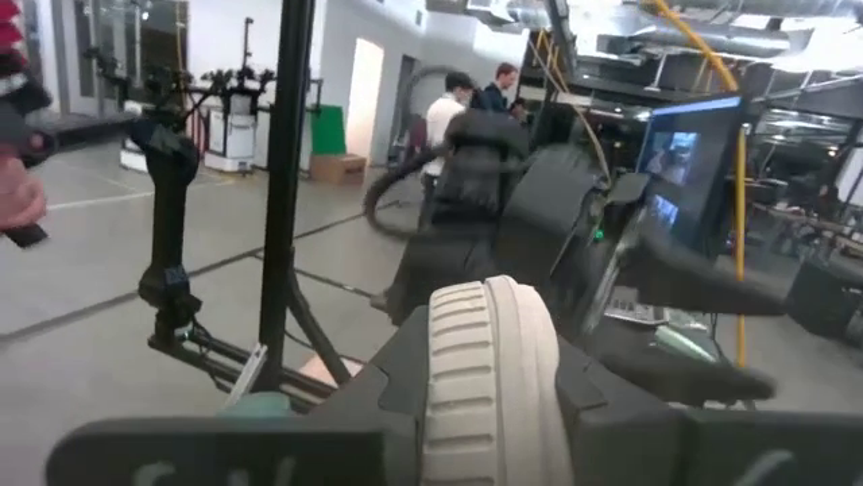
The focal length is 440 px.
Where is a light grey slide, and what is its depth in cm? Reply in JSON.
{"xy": [492, 434], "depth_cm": 6.2}
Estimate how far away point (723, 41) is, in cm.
468.2
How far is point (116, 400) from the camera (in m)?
1.80
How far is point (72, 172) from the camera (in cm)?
461.1
